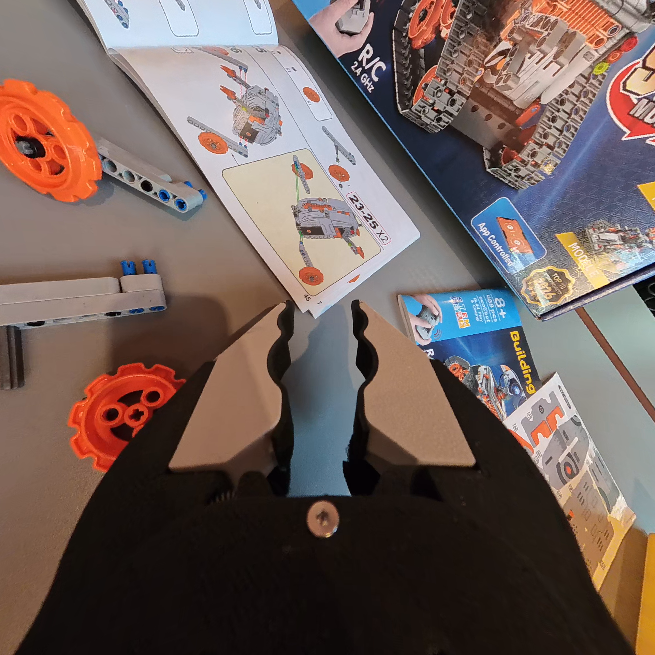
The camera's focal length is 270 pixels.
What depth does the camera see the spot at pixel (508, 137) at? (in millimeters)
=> 180 millimeters.
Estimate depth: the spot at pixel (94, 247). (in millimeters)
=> 124 millimeters.
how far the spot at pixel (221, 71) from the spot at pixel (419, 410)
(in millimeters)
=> 225 millimeters.
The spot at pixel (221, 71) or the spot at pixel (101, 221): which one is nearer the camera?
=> The spot at pixel (101, 221).
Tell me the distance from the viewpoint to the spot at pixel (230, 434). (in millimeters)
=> 70 millimeters.
